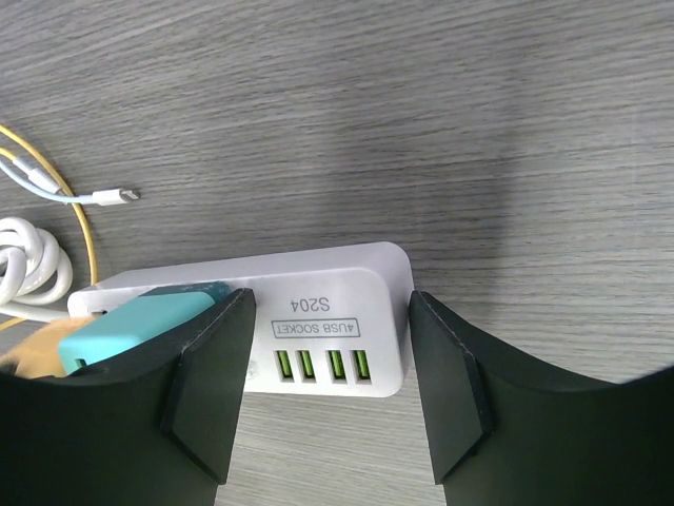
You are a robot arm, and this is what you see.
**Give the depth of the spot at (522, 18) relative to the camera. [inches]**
4.9

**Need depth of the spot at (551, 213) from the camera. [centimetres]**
13.6

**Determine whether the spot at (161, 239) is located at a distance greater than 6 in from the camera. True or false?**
True.

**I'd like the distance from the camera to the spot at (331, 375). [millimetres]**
146

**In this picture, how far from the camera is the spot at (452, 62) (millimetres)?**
134

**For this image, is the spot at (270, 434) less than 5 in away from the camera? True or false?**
False.

